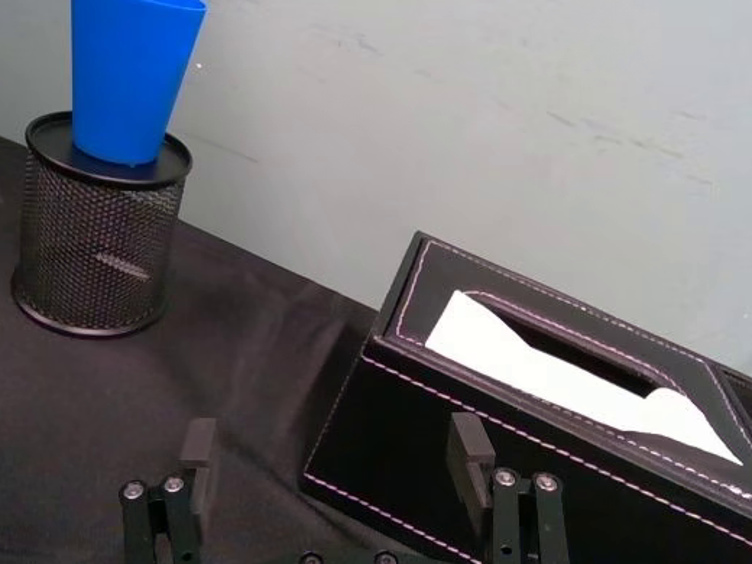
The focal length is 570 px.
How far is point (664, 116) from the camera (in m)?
0.59
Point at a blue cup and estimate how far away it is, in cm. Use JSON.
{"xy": [136, 25], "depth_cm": 24.6}
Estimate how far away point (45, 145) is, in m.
0.28
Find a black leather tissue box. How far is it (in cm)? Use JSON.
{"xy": [660, 509], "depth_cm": 21.2}
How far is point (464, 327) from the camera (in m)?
0.26
